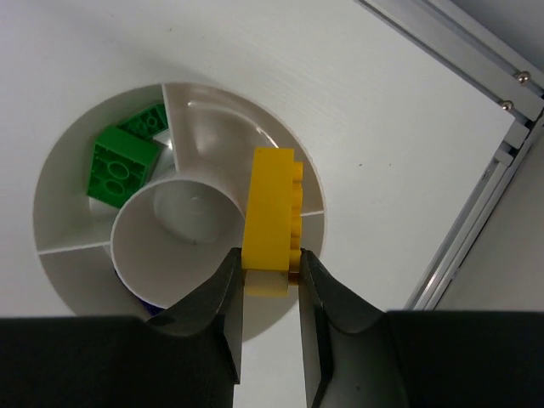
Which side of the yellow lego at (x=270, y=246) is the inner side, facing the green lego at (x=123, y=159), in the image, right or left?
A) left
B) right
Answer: A) left
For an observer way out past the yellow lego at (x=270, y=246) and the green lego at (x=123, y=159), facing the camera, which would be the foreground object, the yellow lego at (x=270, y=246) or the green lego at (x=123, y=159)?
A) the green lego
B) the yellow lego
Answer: A) the green lego
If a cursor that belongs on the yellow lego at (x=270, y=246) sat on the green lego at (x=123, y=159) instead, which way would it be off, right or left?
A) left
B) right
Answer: A) left
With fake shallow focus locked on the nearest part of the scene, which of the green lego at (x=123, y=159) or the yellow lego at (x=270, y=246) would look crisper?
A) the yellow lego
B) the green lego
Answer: A) the yellow lego
